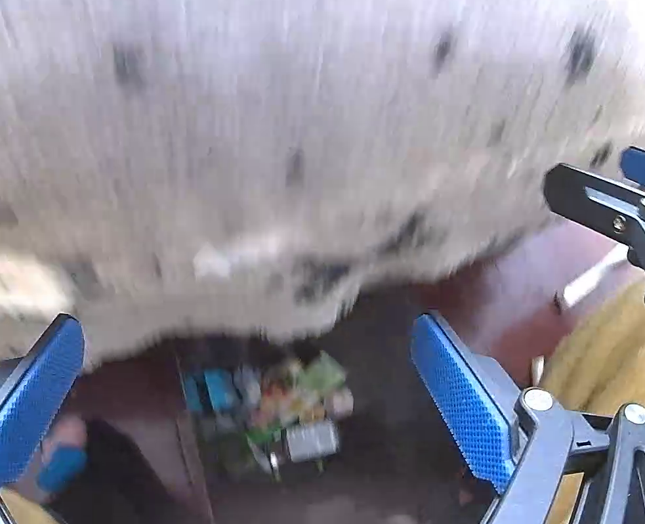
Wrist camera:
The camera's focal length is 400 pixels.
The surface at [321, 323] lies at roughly 253 mm from the camera.
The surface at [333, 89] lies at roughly 117 mm from the camera.
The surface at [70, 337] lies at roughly 93 mm from the camera.
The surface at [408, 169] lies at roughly 162 mm from the camera.
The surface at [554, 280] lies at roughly 730 mm from the camera.
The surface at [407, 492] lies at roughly 422 mm from the camera.
